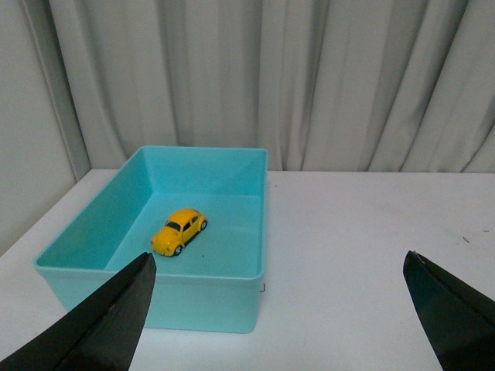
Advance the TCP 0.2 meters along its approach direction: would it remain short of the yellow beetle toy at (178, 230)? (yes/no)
yes
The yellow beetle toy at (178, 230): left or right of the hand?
left
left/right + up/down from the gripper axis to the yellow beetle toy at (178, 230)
0.109 meters to the left, then 0.208 meters down
